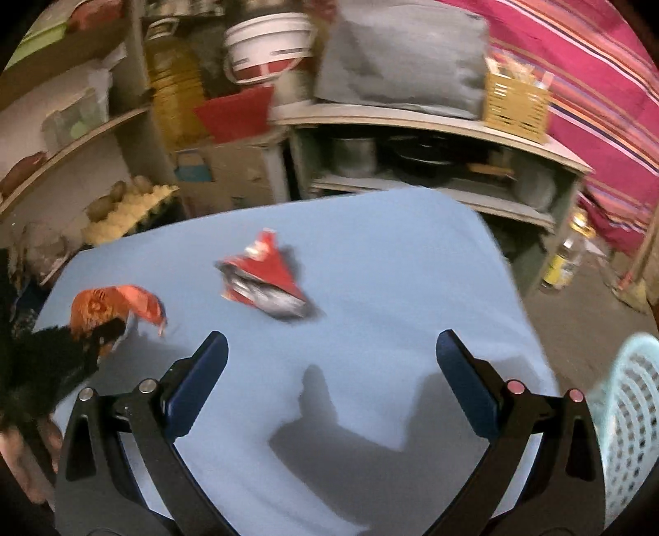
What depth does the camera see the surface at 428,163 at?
approx. 557 mm
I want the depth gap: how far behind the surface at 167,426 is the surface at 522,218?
approx. 459 mm
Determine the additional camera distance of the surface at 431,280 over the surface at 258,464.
approx. 95 mm
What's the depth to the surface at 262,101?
approx. 532 mm
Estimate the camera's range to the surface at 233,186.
approx. 569 mm
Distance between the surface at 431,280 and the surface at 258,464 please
approx. 197 mm
